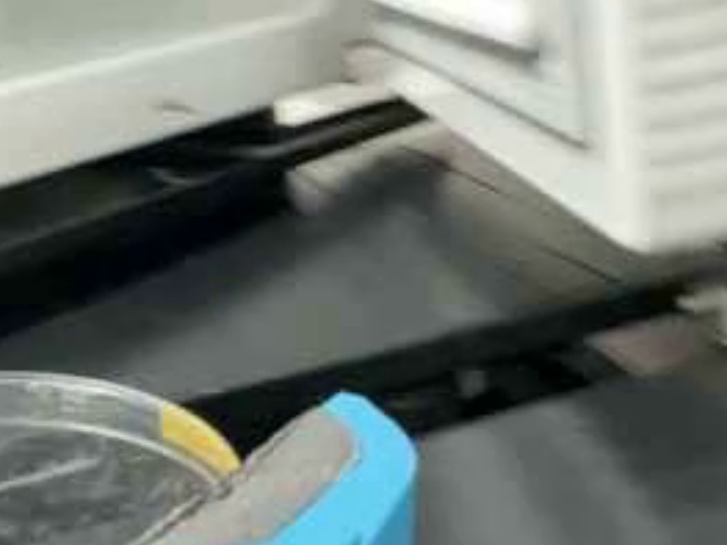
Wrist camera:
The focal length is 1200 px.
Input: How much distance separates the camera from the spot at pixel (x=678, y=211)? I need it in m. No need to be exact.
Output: 0.27 m.
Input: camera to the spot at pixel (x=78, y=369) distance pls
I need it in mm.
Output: 352 mm.
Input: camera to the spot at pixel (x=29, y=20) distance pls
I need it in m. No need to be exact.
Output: 0.69 m.
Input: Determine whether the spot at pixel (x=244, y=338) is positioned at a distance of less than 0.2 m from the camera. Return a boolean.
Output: False
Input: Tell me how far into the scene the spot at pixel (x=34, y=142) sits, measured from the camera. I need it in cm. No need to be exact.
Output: 44 cm.
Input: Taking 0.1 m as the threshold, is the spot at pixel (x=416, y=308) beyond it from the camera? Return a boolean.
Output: True
